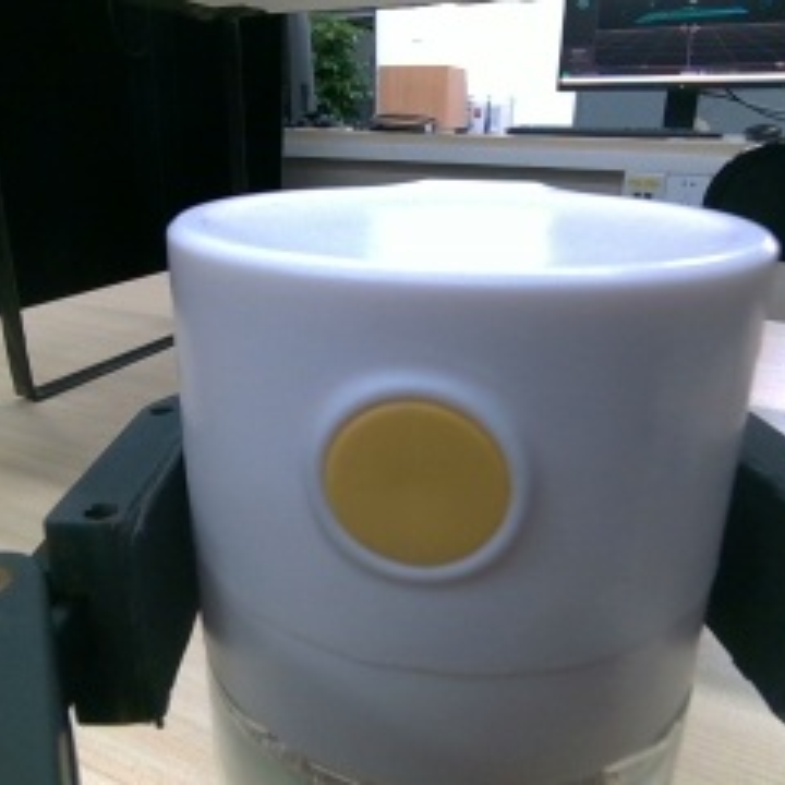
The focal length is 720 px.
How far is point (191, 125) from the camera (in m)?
1.515
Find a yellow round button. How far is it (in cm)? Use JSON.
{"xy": [417, 479], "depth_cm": 6.0}
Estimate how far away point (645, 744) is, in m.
0.075
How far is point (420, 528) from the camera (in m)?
0.061
